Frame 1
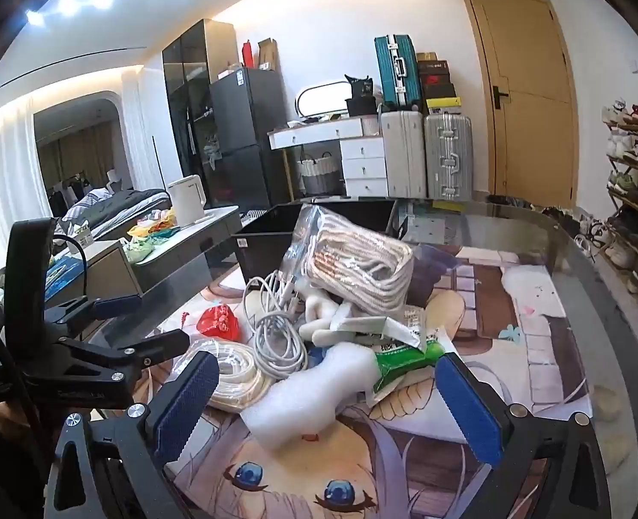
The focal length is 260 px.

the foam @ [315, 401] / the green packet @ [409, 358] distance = 8 cm.
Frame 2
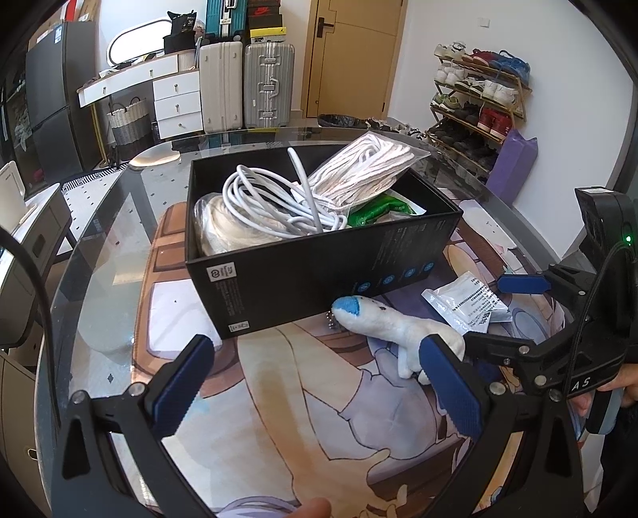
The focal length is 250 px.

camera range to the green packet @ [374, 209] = 18 cm.
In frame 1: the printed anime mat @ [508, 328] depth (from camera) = 19 cm.
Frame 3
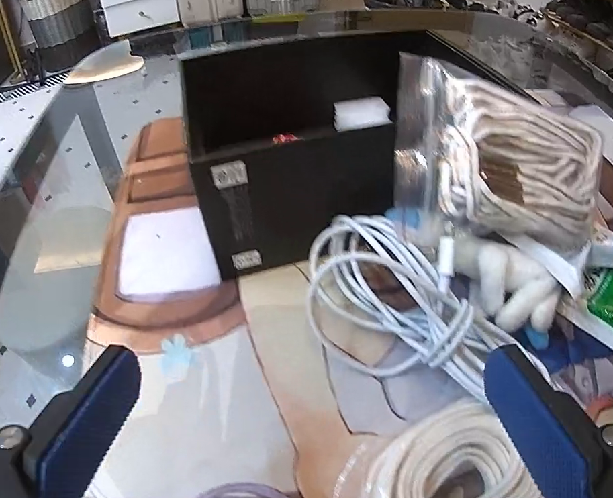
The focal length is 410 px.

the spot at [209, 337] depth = 18 cm.
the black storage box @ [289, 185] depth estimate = 17 cm.
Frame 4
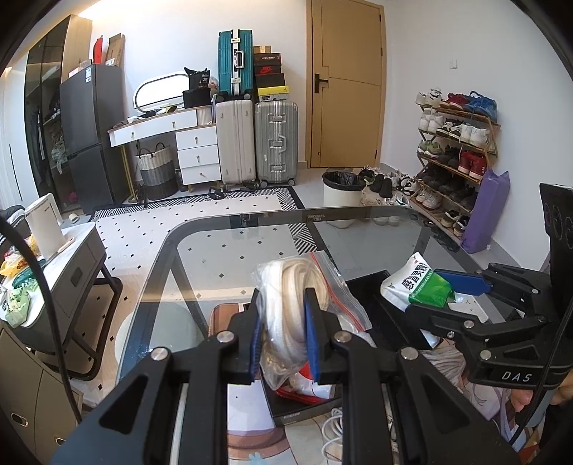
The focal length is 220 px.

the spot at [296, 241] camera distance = 45 cm.
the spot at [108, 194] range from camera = 150 cm.
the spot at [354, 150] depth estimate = 228 cm.
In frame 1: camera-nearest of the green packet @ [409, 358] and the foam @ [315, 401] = The foam.
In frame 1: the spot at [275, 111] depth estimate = 223 cm.
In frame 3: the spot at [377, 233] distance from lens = 17 cm.
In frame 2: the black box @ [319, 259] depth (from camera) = 12 cm.
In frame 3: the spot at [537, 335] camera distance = 16 cm.
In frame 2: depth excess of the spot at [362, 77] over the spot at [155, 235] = 162 cm.
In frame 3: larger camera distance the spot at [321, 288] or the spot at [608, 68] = The spot at [608, 68].
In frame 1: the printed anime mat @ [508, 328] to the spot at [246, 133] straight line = 244 cm.
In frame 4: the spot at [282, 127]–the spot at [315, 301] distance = 171 cm.
